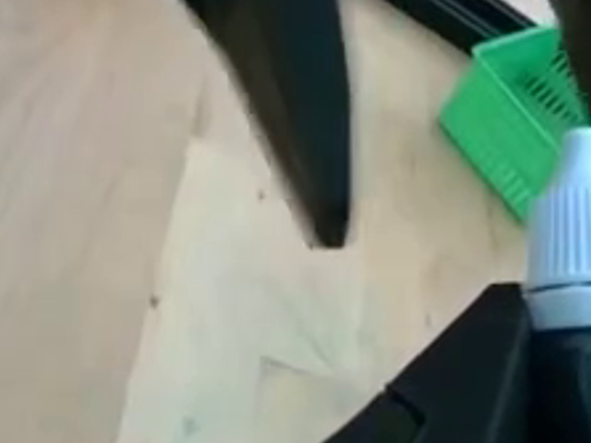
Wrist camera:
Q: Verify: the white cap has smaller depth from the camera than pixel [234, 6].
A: yep
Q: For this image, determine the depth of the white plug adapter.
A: This photo doesn't show any white plug adapter.
